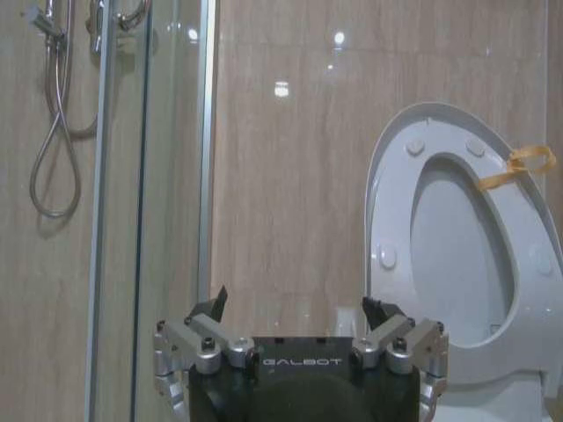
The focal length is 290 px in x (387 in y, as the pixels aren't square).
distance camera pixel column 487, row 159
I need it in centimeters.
Its depth is about 61.3 cm.
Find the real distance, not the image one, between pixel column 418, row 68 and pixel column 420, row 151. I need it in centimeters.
They're about 41.7 cm apart.
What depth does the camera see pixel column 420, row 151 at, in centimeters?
It's 62.8 cm away.
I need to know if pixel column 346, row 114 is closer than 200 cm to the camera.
yes
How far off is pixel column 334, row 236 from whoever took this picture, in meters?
Close to 0.869 m.
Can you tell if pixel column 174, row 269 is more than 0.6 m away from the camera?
yes
